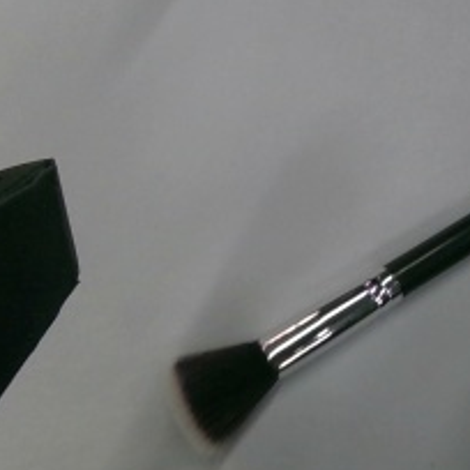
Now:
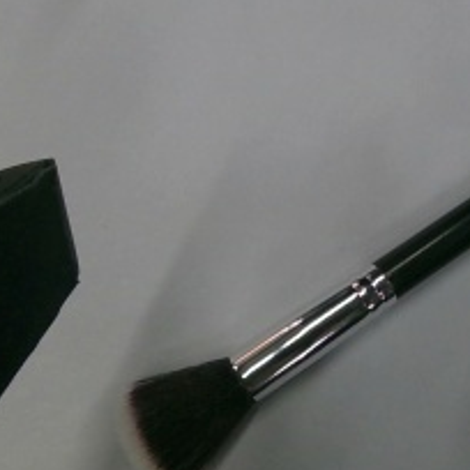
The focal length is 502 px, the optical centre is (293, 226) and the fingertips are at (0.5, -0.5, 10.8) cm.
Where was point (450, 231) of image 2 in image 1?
[451, 240]
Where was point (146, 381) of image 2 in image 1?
[187, 356]
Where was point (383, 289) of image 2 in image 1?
[391, 288]
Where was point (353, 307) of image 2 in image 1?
[364, 303]
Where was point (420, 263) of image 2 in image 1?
[424, 267]
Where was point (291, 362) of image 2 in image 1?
[309, 348]
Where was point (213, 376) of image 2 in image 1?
[244, 355]
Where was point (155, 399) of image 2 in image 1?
[197, 369]
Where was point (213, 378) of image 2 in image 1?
[244, 357]
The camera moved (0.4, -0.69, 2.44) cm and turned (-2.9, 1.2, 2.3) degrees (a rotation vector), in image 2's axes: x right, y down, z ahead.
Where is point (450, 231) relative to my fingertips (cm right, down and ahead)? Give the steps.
Match in image 1: (451, 240)
Lens distortion: small
With the camera's turn undone = (451, 240) rotated by (2.9, -1.2, -2.3) degrees = (439, 208)
Parallax in y = 208 - 231 = -23 px
Pixels from centre = 208 - 226 = -18 px
Depth = (focal length * move down - pixels from centre * move ahead) / parallax = (502 * (-0.69) - (-18) * 2.44) / (-23) = (-346.38 - (-43.92)) / (-23) = -302.46 / (-23) = 13.2 cm
Right of the camera = (x - centre x) * depth / focal length = (450 - 293) * 13.2 / 502 = 4.1 cm
Down from the camera = (y - centre y) * depth / focal length = (231 - 226) * 13.2 / 502 = 0.1 cm
From the fingertips = (right, down, depth) - fingertips = (4.1, 0.1, 13.2) - (0.5, -0.5, 10.8) = (3.6, 0.6, 2.4) cm
Would the fingertips close on that exact spot? no
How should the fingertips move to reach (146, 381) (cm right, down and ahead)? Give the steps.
Match in image 1: (187, 356)
Lens distortion: small
With the camera's turn undone = (187, 356) rotated by (2.9, -1.2, -2.3) degrees = (182, 334)
Parallax in y = 334 - 381 = -47 px
Pixels from centre = 334 - 226 = 108 px
Depth = (focal length * move down - pixels from centre * move ahead) / parallax = (502 * (-0.69) - 108 * 2.44) / (-47) = (-346.38 - 263.52) / (-47) = -609.9 / (-47) = 13.0 cm
Right of the camera = (x - centre x) * depth / focal length = (146 - 293) * 13.0 / 502 = -3.8 cm
Down from the camera = (y - centre y) * depth / focal length = (381 - 226) * 13.0 / 502 = 4.0 cm
From the fingertips = (right, down, depth) - fingertips = (-3.8, 4.0, 13.0) - (0.5, -0.5, 10.8) = (-4.3, 4.5, 2.2) cm
Would the fingertips close on that exact spot? no
